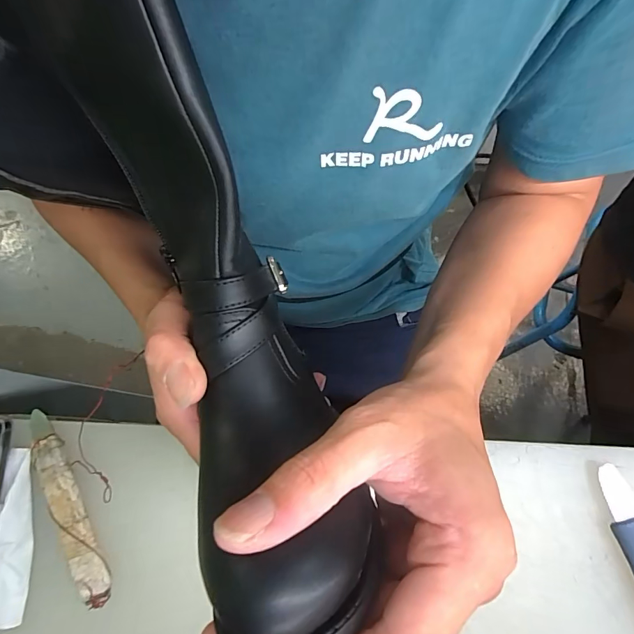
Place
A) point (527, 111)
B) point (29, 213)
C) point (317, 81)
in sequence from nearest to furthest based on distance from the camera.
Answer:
point (317, 81) < point (527, 111) < point (29, 213)

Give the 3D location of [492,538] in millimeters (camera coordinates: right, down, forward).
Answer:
(59, 76, 130)

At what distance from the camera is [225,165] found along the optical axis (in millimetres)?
166

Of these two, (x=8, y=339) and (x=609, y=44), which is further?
(x=8, y=339)

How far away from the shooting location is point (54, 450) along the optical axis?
0.330 m

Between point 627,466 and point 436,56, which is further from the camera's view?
point 627,466

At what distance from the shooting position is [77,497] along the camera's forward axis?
32.0cm

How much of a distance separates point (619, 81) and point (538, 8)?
0.079m

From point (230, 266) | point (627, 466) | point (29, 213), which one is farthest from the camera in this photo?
point (29, 213)

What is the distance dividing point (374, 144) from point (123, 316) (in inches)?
50.07

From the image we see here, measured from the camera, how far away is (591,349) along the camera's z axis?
0.615 metres

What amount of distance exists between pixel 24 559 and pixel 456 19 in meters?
0.464

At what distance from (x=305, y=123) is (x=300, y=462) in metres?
0.176

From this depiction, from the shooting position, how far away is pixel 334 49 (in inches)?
7.55

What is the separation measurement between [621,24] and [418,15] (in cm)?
9.9

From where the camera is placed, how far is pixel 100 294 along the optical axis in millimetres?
1314

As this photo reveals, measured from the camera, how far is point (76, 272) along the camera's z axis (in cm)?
130.4

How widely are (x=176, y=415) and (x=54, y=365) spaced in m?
1.160

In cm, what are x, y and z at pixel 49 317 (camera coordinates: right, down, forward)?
(-83.2, 0.8, 121.1)

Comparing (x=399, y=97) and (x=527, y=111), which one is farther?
(x=527, y=111)

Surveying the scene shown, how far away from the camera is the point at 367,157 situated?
24.4cm

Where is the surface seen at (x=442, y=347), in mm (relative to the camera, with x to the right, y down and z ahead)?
(68, 18, 216)

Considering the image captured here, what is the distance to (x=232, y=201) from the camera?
0.173 meters
